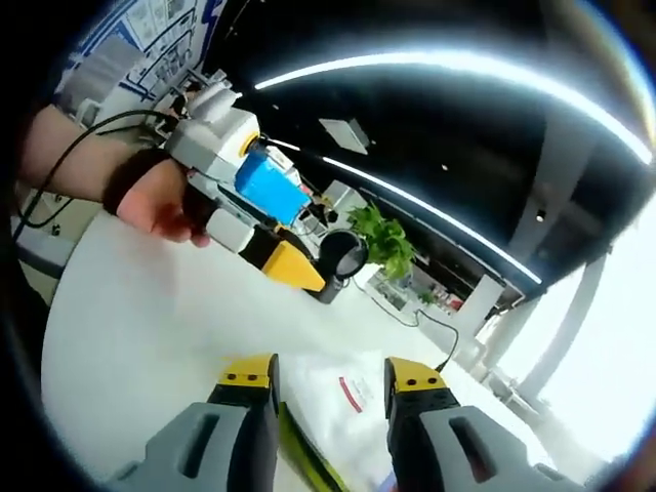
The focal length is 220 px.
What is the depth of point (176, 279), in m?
0.146
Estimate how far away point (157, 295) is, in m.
0.113
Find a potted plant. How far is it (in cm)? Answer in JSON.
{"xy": [391, 250], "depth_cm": 84.0}
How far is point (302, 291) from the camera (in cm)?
36.3
